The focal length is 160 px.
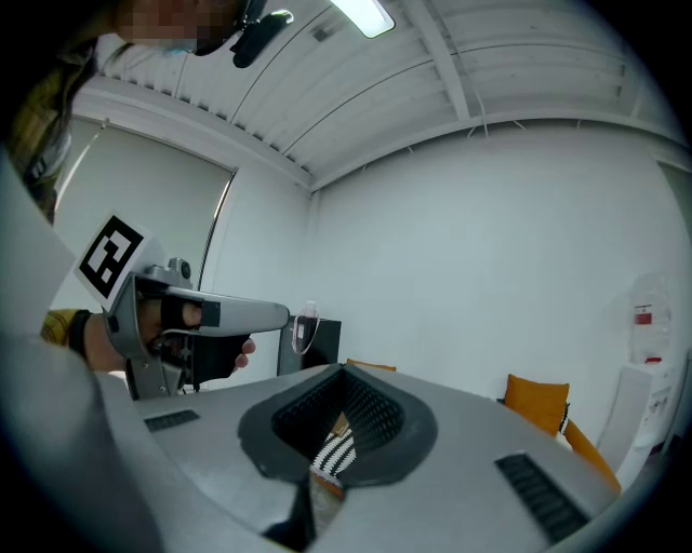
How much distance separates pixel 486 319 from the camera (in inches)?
31.36

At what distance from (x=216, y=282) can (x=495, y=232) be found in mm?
2189

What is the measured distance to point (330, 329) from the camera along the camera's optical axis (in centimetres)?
133.5

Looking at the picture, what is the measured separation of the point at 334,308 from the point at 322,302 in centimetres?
17.2

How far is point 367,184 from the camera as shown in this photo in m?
1.634

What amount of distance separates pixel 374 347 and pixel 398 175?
1594 millimetres

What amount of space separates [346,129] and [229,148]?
1267 mm

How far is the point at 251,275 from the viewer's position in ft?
4.764

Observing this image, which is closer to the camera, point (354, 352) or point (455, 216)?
point (455, 216)

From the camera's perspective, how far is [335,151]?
5.308 feet

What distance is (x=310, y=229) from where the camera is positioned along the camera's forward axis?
1952mm

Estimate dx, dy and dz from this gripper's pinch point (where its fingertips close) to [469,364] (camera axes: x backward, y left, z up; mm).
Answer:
(-682, -760, -468)

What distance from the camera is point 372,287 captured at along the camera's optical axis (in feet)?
4.362

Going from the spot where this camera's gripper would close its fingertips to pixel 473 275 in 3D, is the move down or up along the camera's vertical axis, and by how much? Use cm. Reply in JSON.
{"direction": "up", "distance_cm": 7.4}

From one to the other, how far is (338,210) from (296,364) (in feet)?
5.298

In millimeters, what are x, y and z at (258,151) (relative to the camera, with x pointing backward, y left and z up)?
(-1415, 970, 1421)

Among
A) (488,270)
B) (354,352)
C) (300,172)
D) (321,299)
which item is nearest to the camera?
(488,270)

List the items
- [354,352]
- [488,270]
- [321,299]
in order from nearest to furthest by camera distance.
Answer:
[488,270] → [354,352] → [321,299]

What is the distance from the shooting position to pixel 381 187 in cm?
150.5

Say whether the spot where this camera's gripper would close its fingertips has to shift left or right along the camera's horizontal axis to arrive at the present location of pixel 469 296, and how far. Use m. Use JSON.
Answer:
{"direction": "right", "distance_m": 0.789}

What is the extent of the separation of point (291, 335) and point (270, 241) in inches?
39.67

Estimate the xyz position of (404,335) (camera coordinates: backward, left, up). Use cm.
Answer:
(-108.8, -41.6, -39.9)

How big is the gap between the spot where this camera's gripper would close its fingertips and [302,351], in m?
1.181

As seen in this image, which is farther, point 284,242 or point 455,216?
point 284,242

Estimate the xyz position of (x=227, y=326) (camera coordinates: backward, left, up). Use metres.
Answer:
(-0.111, 0.094, -0.038)

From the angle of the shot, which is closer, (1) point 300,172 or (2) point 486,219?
(2) point 486,219

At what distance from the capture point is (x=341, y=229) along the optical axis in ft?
5.568
